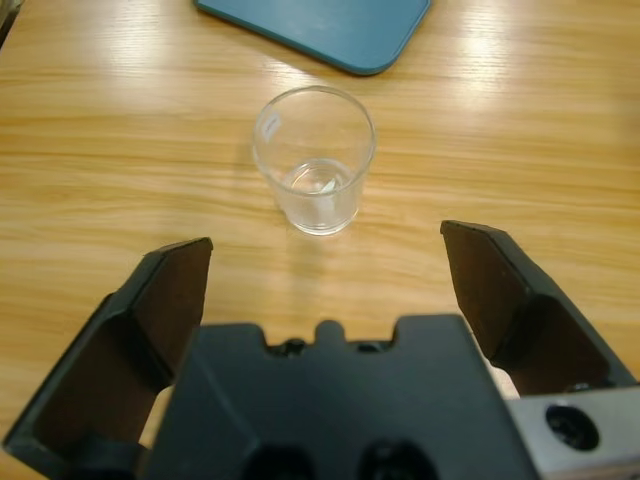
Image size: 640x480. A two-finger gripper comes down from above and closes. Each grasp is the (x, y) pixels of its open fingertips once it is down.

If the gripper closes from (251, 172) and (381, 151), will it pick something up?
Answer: Yes

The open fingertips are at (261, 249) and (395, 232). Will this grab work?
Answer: No

